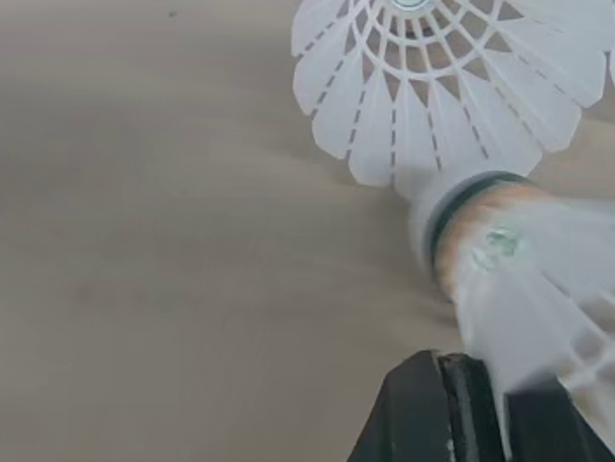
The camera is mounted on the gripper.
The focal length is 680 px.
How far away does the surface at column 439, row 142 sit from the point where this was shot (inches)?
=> 6.0 inches
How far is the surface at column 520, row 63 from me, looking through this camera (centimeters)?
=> 15.4 centimeters
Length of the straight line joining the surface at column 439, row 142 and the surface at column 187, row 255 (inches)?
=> 2.4 inches
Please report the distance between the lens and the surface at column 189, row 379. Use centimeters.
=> 12.2 centimeters
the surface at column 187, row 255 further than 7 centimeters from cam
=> yes
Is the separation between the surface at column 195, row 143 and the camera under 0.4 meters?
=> yes
